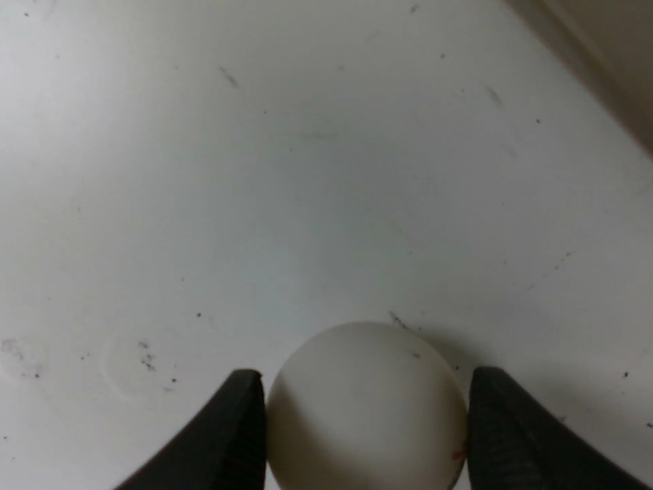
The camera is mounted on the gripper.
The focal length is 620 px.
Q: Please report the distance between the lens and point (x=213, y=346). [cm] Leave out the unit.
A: 14.4
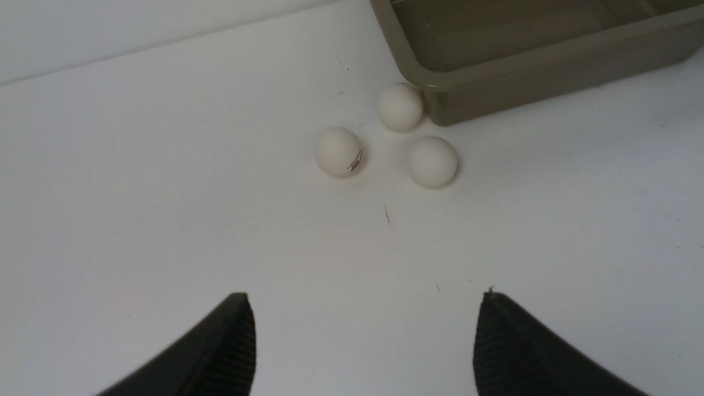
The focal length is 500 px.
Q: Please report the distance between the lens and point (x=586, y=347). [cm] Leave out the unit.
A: 34.0
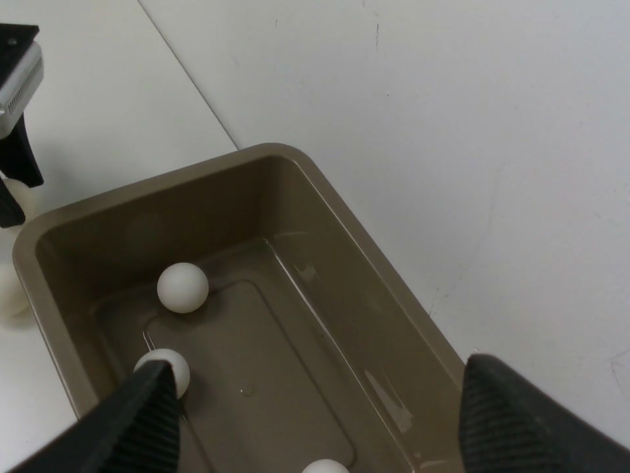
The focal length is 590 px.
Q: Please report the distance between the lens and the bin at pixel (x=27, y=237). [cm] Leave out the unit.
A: 39.6
